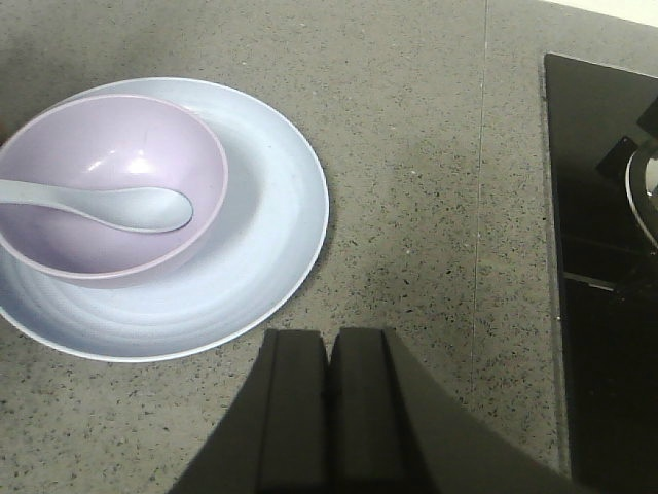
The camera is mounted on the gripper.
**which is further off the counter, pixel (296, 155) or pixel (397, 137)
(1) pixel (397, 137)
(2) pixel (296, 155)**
2

